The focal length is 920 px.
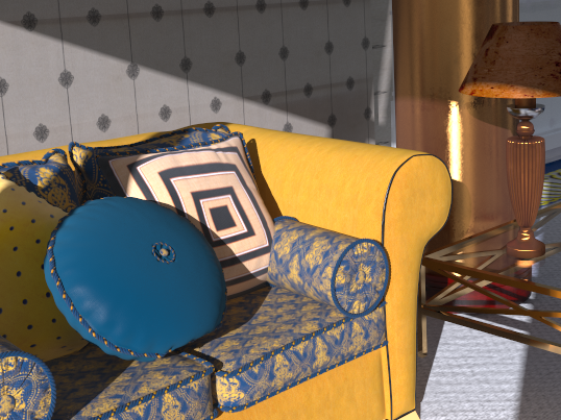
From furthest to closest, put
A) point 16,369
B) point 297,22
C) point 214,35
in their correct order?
point 297,22 > point 214,35 > point 16,369

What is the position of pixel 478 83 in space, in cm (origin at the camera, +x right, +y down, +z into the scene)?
(63, -40, 290)

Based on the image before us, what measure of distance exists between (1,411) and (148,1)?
2.93 metres

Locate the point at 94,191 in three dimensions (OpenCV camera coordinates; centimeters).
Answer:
(-53, -6, 269)

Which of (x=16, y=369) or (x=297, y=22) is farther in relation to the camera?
(x=297, y=22)

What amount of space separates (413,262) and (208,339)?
63 centimetres

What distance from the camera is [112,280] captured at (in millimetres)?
2150

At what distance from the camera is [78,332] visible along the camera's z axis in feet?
7.81

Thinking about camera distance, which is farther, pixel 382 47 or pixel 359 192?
pixel 382 47

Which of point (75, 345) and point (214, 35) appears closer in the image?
point (75, 345)

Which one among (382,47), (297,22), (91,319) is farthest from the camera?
(382,47)

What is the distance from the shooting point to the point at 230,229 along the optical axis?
259cm

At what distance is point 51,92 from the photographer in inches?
166

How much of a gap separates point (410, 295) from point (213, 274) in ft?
2.09

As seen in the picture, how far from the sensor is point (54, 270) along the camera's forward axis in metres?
2.16

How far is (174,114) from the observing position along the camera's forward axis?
15.3ft

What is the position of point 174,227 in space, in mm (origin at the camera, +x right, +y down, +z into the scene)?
(-262, 43, 2348)

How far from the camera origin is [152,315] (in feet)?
7.10

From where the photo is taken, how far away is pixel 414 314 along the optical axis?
8.87 feet

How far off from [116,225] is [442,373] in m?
1.37

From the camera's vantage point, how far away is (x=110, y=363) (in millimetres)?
2318

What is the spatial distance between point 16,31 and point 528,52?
90.1 inches

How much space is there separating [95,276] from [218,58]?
281 centimetres
